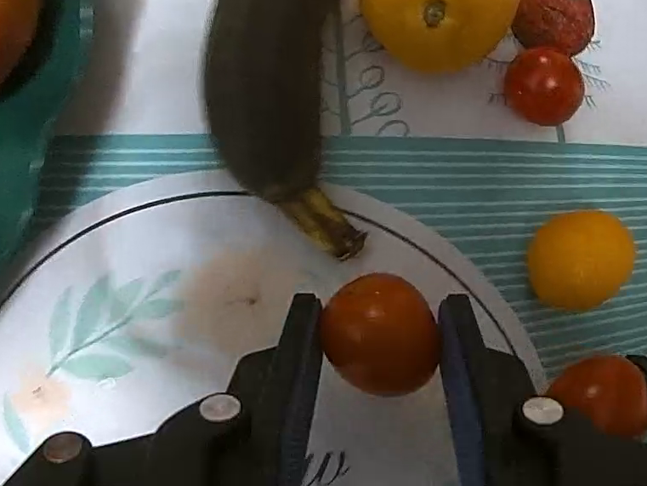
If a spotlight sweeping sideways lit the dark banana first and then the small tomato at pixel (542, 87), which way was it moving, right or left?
right
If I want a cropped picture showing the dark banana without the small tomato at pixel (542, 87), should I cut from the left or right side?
right
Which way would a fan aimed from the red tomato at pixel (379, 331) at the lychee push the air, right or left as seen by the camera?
right
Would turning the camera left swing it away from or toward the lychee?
away from
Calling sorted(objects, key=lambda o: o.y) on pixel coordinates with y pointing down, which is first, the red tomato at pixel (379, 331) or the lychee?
the lychee
